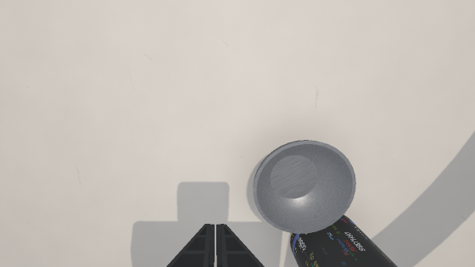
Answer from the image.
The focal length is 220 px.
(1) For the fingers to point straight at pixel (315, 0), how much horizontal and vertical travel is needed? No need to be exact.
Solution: 87 mm to the right; 154 mm up
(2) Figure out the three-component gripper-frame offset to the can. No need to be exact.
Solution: 103 mm to the right; 52 mm down; 40 mm forward
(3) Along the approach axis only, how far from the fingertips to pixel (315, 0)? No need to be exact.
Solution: approximately 110 mm
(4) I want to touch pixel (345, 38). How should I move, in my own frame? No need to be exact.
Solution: 118 mm to the right; 123 mm up; 109 mm forward
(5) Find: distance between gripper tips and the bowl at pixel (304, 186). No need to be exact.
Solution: approximately 142 mm
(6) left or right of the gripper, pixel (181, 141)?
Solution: left
